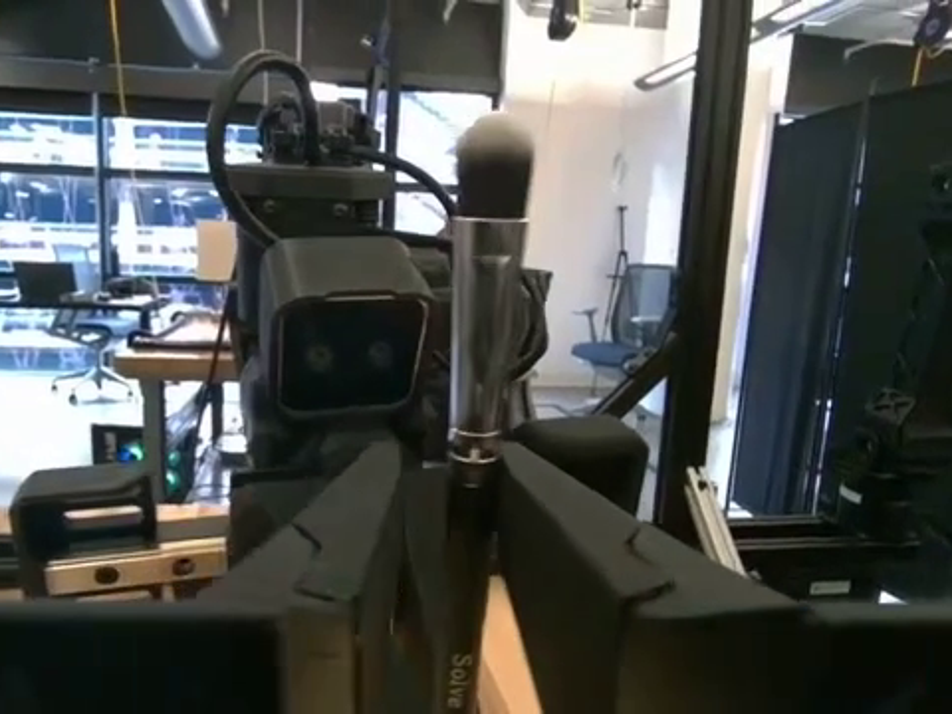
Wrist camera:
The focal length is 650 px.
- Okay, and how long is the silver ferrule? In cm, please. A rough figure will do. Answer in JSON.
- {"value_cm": 4}
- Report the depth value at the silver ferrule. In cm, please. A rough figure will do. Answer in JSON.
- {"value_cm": 9}
